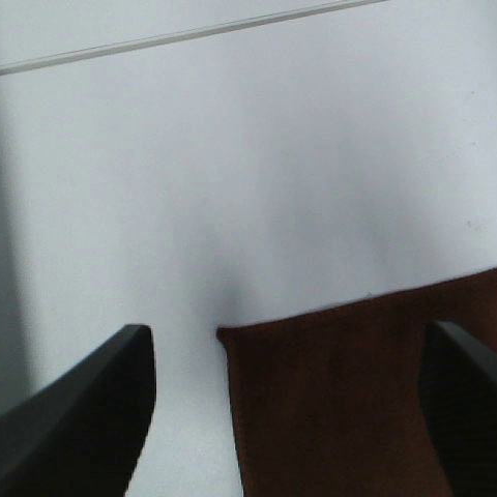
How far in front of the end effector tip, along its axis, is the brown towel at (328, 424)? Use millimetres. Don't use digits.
Seventy-nine millimetres
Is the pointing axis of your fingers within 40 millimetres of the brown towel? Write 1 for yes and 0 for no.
0
